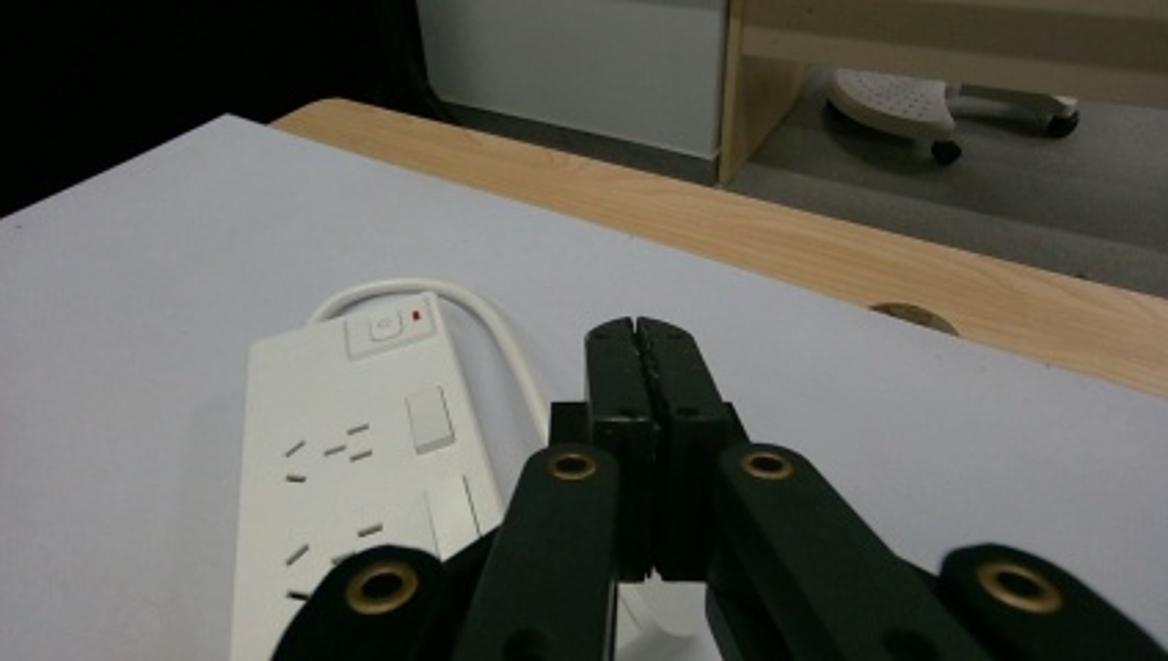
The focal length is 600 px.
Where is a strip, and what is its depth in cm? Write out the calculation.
Position in the image: (342, 466)
Opposite edges: (240, 506), (474, 432)
Size in pixels = √((474 - 240)² + (506 - 432)²) = 245 px
Physical size ≈ 8.3 cm
Distance from the camera = focal length × physical size / size in pixels = 600 × 8.3 / 245 = 20.3 cm
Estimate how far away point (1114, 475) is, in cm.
21.1
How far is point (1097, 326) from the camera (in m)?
0.287
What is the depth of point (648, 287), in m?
0.306
